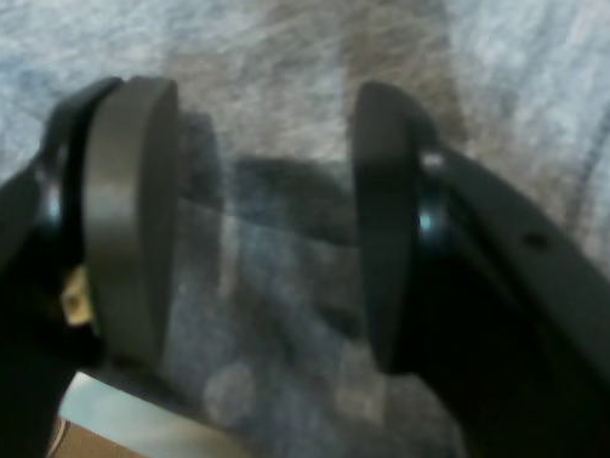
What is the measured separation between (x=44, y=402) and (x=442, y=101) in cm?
8.9

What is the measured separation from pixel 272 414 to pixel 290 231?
44mm

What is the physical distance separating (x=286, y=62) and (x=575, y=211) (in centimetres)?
6.4

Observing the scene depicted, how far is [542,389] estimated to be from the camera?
71mm

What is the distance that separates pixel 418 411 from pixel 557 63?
0.077 m

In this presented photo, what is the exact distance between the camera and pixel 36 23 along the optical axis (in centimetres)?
13.5

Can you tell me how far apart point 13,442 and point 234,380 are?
0.253 feet

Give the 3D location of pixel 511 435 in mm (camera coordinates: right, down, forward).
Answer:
(23, 23, 79)

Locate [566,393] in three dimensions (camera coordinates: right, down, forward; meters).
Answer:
(0.025, 0.016, 0.067)

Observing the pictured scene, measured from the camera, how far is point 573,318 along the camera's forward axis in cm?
6.8

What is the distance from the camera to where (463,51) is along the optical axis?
0.417 ft

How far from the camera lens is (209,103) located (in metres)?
0.136

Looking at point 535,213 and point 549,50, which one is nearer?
point 535,213

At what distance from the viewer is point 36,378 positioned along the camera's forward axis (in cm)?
8.3

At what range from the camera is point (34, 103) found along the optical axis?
13.9 cm

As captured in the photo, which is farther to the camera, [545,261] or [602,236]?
[602,236]

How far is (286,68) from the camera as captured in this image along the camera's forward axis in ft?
0.434

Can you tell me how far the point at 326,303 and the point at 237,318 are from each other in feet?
0.067

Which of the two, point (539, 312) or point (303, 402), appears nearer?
point (539, 312)

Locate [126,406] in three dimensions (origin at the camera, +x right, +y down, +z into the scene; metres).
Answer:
(-0.043, 0.043, 0.161)

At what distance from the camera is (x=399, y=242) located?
91 mm
